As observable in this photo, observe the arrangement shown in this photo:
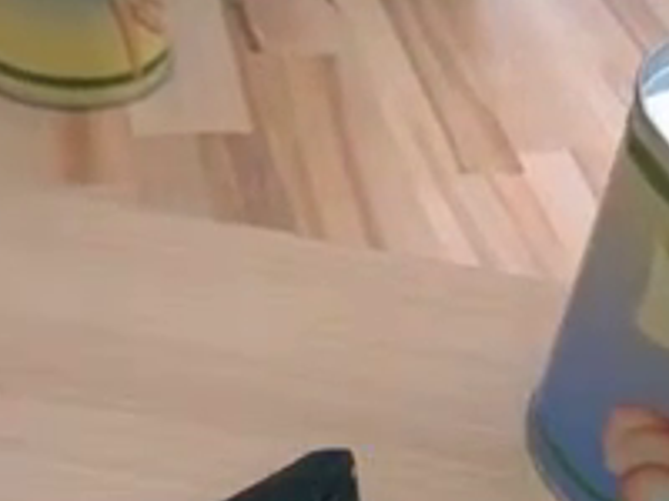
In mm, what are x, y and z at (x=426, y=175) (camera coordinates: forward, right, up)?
(402, 35, 27)

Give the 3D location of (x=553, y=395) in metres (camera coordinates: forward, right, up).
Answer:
(0.245, 0.050, -0.033)

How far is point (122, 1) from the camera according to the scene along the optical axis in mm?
410

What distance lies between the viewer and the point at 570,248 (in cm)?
37.7

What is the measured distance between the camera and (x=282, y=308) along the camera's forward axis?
0.286 metres

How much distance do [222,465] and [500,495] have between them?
62 millimetres

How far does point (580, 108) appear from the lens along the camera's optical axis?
17.56 inches

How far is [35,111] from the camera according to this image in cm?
40.7

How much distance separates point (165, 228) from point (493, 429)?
0.103 meters

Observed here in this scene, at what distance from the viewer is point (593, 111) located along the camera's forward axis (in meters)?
0.447

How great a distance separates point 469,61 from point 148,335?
237 millimetres

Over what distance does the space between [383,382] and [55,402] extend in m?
0.072

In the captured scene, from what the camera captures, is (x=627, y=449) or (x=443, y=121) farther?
(x=443, y=121)

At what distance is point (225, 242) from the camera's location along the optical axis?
30.2 cm

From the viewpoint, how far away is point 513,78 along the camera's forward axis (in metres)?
0.458

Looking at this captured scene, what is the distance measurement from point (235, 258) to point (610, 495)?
11.8cm

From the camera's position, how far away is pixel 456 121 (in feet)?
1.412

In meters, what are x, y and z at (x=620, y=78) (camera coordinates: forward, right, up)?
(0.468, 0.125, 0.076)

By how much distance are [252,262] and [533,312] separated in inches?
2.96
